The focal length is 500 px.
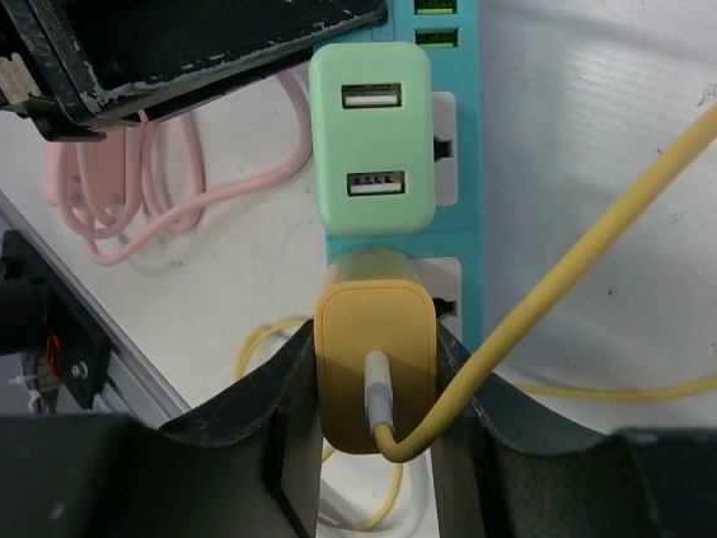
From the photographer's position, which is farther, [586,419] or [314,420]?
[586,419]

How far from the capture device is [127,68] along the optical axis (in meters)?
0.120

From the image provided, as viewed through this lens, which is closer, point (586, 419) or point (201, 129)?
point (586, 419)

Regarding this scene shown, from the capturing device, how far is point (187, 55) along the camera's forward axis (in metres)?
0.123

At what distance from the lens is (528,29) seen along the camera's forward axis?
0.178 metres

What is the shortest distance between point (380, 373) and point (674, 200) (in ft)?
0.371

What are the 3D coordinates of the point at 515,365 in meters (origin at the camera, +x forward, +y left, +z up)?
(0.191, -0.061, -0.038)

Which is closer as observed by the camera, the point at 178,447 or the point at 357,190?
the point at 178,447

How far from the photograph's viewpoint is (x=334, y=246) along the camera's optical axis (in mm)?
150

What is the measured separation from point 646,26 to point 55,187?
1.054 feet

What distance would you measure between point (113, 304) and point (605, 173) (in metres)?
0.359

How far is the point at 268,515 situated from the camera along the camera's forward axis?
7.4 centimetres

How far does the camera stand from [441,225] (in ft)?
0.487

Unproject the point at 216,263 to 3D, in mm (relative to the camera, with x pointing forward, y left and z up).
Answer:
(306, 85, 3)

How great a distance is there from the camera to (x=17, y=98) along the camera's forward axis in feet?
0.354

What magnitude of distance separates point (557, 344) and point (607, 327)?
0.062ft

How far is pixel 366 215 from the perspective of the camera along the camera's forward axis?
0.119 m

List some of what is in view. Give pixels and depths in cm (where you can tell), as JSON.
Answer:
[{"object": "green USB adapter", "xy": [373, 137], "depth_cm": 11.6}, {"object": "yellow plug", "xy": [373, 366], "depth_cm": 11.6}, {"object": "yellow cable", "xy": [576, 252]}]
